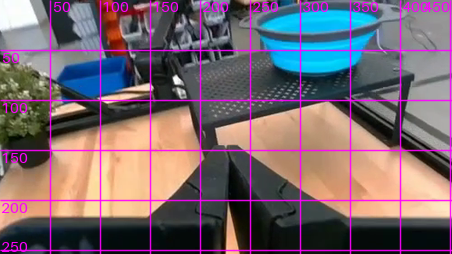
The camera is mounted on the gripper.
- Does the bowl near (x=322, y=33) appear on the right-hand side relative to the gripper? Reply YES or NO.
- YES
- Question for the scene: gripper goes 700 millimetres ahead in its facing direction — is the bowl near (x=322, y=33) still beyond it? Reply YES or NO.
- NO
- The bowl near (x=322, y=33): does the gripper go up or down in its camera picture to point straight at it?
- I'd say up.
